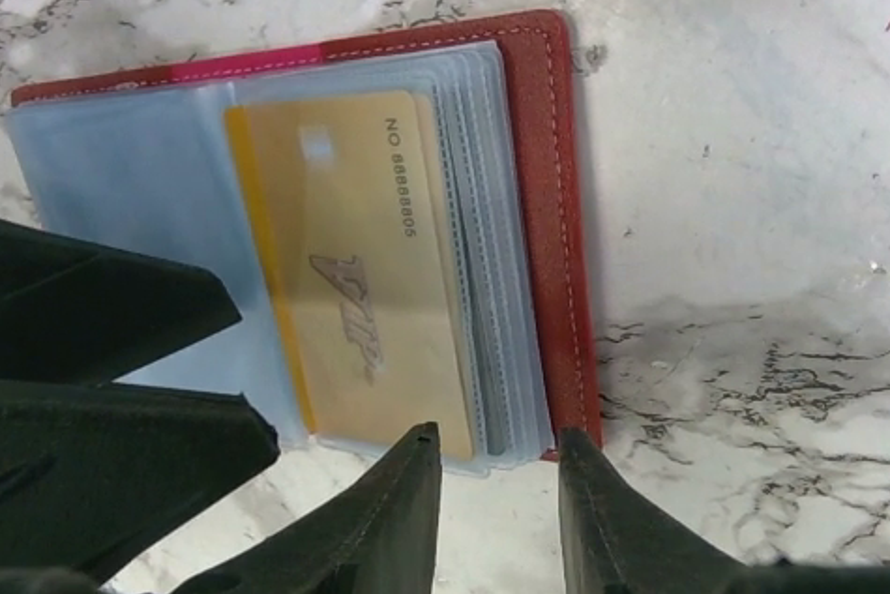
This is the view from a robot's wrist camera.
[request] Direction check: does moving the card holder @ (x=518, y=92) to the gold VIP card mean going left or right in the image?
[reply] left
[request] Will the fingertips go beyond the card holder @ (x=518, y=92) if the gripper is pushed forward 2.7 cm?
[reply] no
